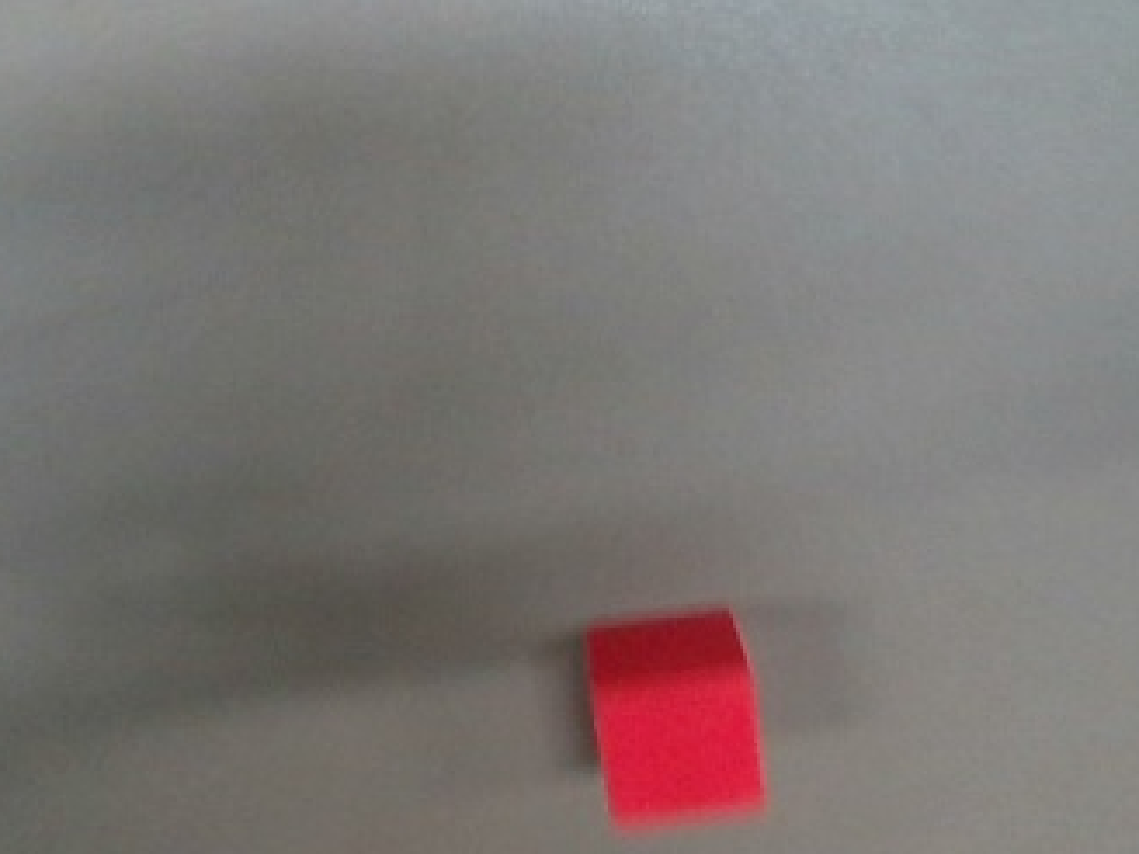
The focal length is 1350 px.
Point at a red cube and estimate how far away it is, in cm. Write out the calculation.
Location: (675, 716)
Opposite edges: (663, 615), (689, 822)
Size in the image = √((689 − 663)² + (822 − 615)²) = 209 px
Actual size ≈ 4.8 cm
Depth = focal length × actual size / size in the image = 1350 × 4.8 / 209 = 31.0 cm
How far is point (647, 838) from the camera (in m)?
0.344
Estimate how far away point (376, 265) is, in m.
0.299
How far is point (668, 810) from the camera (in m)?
0.305
